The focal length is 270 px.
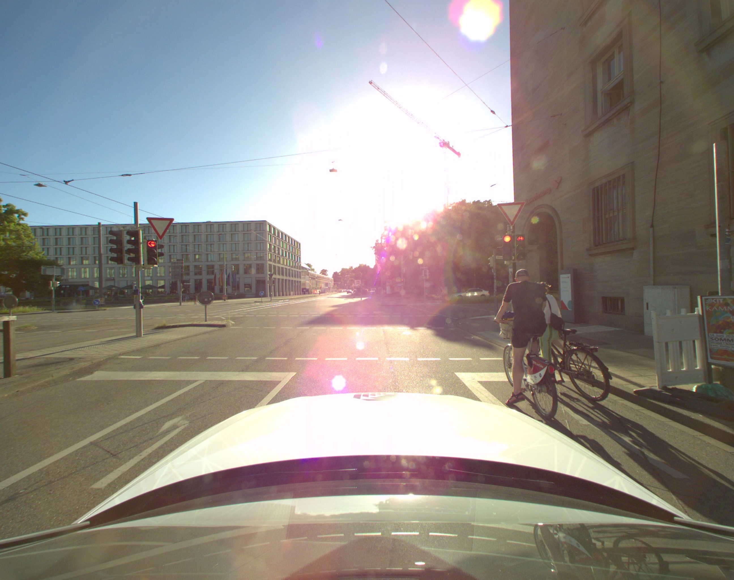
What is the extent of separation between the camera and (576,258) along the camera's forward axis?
10083 mm

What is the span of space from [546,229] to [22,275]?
203 ft

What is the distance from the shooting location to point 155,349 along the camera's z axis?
7.28 meters

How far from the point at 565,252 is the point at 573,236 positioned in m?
0.72

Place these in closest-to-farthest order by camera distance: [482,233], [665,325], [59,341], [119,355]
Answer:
[665,325]
[119,355]
[59,341]
[482,233]

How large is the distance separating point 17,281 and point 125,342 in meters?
49.9

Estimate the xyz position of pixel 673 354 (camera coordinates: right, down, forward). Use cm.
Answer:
(399, 86, 363)

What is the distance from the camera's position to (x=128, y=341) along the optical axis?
328 inches

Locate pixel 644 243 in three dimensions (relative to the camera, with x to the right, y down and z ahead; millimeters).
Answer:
(7511, -1230, 7569)

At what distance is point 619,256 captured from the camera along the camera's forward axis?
8.36m

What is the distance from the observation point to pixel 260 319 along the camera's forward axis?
14.8 meters

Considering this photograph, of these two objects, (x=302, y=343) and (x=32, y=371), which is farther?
(x=302, y=343)

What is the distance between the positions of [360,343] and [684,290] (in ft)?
26.5

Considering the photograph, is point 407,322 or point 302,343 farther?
point 407,322

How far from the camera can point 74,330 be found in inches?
481

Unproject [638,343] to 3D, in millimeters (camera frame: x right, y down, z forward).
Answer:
(6235, 1282, 6418)

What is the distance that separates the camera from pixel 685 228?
21.6 ft

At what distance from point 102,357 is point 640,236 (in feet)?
46.3

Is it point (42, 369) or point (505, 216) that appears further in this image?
point (505, 216)

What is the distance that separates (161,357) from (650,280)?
1258 centimetres

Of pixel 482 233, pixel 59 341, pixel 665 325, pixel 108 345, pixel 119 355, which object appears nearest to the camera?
pixel 665 325

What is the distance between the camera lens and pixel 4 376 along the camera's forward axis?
481cm

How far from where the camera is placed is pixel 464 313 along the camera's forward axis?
56.7 ft
